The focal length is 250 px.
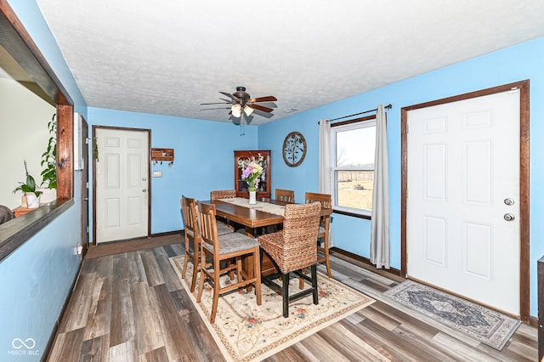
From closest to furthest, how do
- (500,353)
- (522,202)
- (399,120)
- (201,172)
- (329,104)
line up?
(500,353) < (522,202) < (399,120) < (329,104) < (201,172)

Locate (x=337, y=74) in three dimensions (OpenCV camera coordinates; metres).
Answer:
(0.75, -1.24, 2.94)

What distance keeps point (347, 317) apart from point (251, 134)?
4631 millimetres

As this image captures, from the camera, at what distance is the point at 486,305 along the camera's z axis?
2475 mm

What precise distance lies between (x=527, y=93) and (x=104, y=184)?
579 centimetres

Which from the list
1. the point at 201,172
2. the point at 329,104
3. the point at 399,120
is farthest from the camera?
the point at 201,172

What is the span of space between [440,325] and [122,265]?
3766 mm

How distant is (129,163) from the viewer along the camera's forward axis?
4.77 m

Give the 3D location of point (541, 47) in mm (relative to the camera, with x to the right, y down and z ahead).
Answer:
(2292, -1137, 2150)

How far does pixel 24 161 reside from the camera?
3.50 m

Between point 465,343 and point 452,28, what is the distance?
8.08 ft

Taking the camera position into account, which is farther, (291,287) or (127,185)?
(127,185)

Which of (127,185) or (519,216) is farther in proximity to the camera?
(127,185)

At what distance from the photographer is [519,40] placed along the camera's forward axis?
220 centimetres

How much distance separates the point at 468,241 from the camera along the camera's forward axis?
2.62m

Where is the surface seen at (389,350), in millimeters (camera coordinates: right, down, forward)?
(870, 1253, 1871)

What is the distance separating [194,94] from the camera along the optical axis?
3.67 meters

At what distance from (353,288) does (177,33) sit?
3.04m

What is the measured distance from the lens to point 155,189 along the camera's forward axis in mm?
4961

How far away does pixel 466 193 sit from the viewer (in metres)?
2.63

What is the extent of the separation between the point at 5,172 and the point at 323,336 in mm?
4469

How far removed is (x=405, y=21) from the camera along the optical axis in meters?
1.92

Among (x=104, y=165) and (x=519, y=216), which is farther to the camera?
(x=104, y=165)
